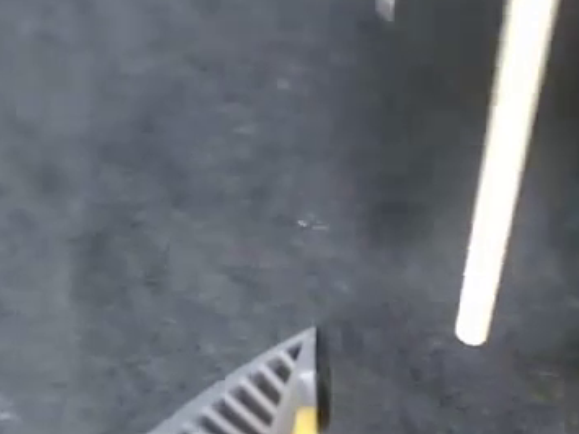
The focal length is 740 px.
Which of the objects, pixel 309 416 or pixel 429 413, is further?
pixel 429 413

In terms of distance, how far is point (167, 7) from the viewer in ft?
0.386

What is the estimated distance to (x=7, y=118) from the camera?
0.427 feet

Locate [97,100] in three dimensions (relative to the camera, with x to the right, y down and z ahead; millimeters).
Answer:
(-31, -19, 127)

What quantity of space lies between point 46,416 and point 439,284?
0.092 m

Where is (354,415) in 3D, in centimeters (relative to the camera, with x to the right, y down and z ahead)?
(1.4, 4.4, 16.4)

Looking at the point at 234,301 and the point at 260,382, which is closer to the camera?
the point at 260,382

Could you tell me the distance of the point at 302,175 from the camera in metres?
0.132

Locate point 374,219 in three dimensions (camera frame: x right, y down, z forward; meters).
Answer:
(0.016, 0.000, 0.135)

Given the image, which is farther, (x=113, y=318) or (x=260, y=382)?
(x=113, y=318)

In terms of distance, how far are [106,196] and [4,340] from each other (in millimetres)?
44

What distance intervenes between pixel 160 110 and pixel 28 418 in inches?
3.31

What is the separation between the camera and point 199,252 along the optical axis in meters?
0.142

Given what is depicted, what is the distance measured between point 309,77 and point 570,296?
6.8 centimetres

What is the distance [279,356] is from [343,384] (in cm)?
4.2

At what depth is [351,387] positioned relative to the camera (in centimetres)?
15.9

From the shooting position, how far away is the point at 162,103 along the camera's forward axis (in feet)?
0.415

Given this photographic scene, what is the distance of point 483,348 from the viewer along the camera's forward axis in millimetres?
151

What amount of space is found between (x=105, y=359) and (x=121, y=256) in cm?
2.7

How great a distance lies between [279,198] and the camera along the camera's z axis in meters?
0.135

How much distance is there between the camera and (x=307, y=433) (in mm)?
116
